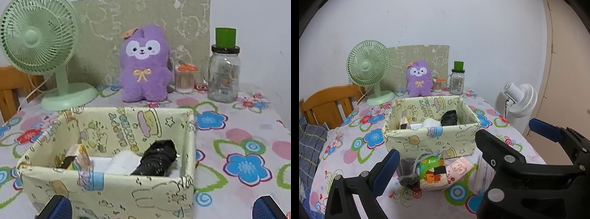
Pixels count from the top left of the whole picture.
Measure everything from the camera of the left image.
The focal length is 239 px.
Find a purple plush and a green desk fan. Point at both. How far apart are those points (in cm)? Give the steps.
Purple plush: at (144, 64), depth ≈ 59.5 cm
Green desk fan: at (40, 39), depth ≈ 47.0 cm
Offset in the image plane ≈ 24.0 cm
Depth offset = 59.5 − 47.0 = 12.5 cm
Distance = √(offset in the image plane² + depth offset²) = √(24.0² + 12.5²) = 27.1 cm
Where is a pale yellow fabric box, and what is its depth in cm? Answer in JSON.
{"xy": [106, 192], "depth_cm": 22.8}
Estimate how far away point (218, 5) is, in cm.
60.7
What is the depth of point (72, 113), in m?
0.359
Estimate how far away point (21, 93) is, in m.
0.787
